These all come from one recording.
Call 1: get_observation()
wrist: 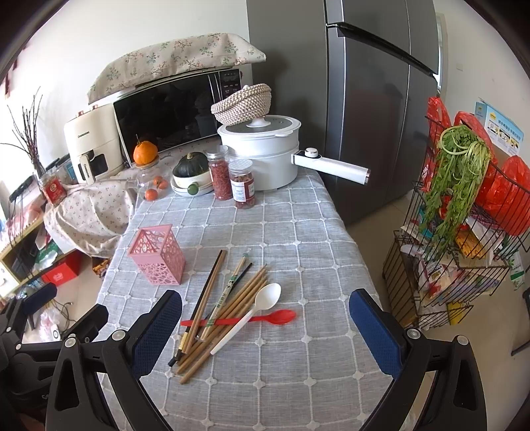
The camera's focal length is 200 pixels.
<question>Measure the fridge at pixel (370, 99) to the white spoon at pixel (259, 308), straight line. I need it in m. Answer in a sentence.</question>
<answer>The estimated distance from the white spoon at pixel (259, 308) to the fridge at pixel (370, 99) is 0.673 m.</answer>
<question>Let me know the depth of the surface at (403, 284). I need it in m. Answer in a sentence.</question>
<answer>The surface at (403, 284) lies at roughly 0.472 m from the camera.</answer>
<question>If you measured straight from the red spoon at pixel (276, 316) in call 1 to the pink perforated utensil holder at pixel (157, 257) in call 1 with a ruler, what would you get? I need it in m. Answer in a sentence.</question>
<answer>The direct distance between the red spoon at pixel (276, 316) in call 1 and the pink perforated utensil holder at pixel (157, 257) in call 1 works out to 0.221 m.</answer>
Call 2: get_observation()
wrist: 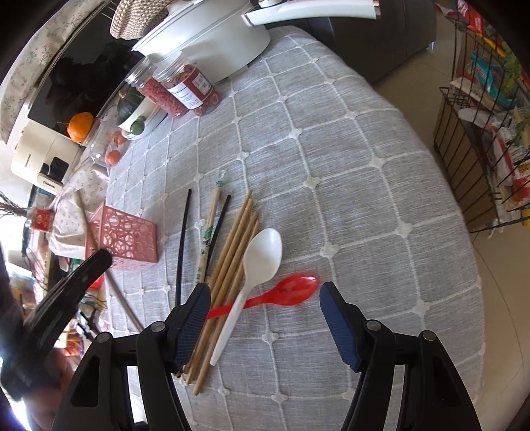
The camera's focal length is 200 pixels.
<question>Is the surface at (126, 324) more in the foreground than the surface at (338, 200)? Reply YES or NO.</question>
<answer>NO</answer>
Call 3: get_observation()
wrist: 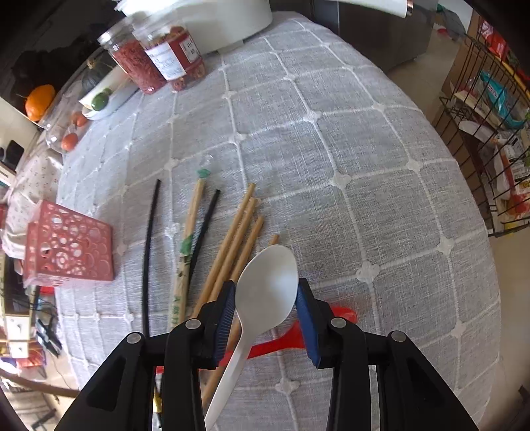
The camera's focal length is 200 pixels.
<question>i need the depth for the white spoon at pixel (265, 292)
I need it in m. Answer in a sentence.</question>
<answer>The white spoon at pixel (265, 292) is at a depth of 0.122 m.</answer>
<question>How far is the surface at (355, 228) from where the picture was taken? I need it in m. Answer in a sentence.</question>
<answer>The surface at (355, 228) lies at roughly 0.133 m from the camera.</answer>
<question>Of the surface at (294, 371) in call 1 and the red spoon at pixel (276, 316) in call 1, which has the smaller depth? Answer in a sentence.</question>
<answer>When the surface at (294, 371) in call 1 and the red spoon at pixel (276, 316) in call 1 are compared by distance to the camera, the closer is the surface at (294, 371) in call 1.</answer>
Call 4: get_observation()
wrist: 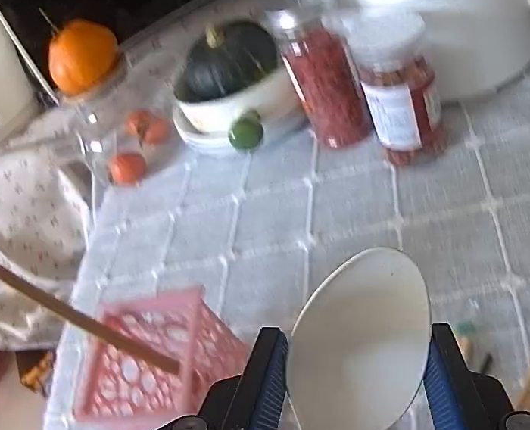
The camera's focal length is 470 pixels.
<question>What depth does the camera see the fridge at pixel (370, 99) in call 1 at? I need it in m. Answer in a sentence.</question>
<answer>As far as I can tell, the fridge at pixel (370, 99) in call 1 is 0.487 m from the camera.</answer>
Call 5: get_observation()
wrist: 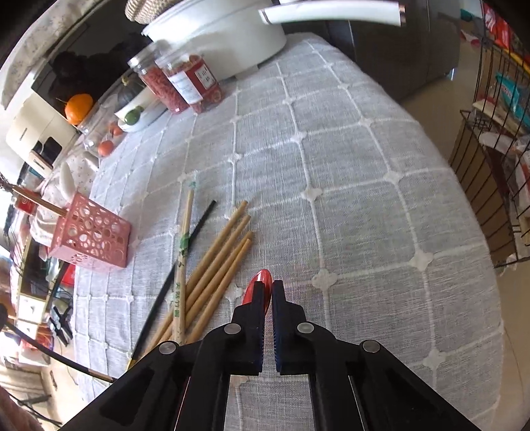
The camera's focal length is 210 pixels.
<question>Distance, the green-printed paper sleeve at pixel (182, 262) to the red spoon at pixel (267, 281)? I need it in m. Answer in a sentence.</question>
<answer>distance from the green-printed paper sleeve at pixel (182, 262) to the red spoon at pixel (267, 281) is roughly 0.096 m</answer>
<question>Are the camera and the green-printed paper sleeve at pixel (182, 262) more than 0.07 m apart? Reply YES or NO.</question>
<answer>YES</answer>
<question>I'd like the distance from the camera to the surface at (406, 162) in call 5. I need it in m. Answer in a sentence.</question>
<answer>The camera is separated from the surface at (406, 162) in call 5 by 0.146 m.</answer>
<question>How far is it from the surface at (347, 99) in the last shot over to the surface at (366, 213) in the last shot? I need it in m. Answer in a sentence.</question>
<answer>Measured in 3D, the distance from the surface at (347, 99) in the last shot to the surface at (366, 213) in the last shot is 0.141 m.</answer>
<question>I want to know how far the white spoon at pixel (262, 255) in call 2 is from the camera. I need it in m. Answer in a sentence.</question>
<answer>Along the camera's viewing axis, the white spoon at pixel (262, 255) in call 2 is 0.189 m out.</answer>
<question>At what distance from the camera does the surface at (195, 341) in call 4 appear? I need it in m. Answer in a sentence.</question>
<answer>The surface at (195, 341) in call 4 has a depth from the camera of 0.226 m.</answer>
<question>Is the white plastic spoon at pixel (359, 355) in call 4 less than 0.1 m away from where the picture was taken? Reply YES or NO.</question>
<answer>NO</answer>
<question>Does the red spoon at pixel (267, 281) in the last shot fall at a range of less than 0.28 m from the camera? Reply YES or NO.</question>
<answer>YES</answer>
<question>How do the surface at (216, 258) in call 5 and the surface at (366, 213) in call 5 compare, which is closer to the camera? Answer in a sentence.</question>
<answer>From the camera's viewpoint, the closer of the surface at (216, 258) in call 5 and the surface at (366, 213) in call 5 is the surface at (366, 213) in call 5.</answer>
